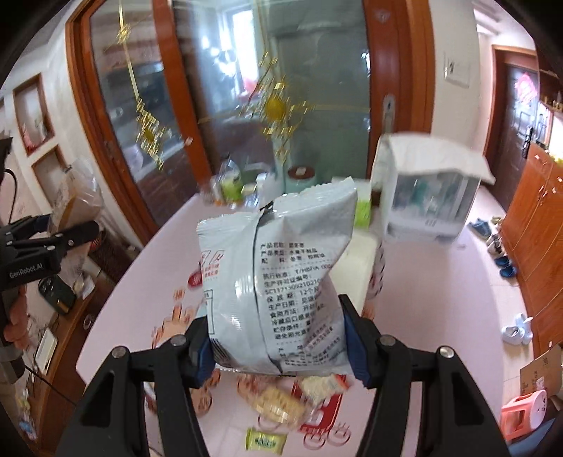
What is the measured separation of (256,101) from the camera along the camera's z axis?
0.569 m

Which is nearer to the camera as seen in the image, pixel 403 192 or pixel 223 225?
pixel 223 225

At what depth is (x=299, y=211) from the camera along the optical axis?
90 mm

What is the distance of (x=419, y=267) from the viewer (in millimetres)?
486

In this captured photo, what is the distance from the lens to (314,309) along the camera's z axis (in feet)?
0.259

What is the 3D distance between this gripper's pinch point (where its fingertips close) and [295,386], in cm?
31.4

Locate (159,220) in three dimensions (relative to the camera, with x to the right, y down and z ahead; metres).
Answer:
(-0.805, -0.141, 1.243)

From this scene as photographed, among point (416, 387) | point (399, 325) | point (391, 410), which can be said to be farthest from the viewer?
point (399, 325)

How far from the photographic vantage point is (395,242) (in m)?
0.560

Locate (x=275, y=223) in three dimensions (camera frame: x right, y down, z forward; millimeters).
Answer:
(-3, -7, 86)

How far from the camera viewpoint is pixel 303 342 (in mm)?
76

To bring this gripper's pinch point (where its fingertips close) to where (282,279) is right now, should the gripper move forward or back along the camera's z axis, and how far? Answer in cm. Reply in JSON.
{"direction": "back", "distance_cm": 5.0}

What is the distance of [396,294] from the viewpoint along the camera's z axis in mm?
448

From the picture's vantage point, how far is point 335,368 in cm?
9.0

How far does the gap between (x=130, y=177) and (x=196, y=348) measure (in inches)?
52.79

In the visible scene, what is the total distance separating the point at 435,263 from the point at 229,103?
31.72 inches

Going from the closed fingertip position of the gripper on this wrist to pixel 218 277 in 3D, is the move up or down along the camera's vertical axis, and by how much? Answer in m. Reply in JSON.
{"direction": "up", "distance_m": 0.022}

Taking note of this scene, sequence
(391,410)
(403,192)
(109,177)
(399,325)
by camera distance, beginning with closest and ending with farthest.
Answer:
1. (391,410)
2. (399,325)
3. (403,192)
4. (109,177)

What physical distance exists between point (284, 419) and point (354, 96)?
2.556 feet

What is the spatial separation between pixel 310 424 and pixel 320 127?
29.65 inches

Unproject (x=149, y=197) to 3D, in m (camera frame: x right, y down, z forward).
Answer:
(-0.838, -0.283, 1.145)

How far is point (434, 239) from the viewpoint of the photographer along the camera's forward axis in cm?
51.2

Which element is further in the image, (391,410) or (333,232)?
(333,232)

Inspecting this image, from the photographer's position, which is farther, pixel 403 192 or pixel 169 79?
pixel 169 79

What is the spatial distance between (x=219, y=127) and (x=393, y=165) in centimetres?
58.6

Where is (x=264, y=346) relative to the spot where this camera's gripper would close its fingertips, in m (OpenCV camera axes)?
(-0.008, 0.004, -0.054)

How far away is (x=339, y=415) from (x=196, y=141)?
91.7cm
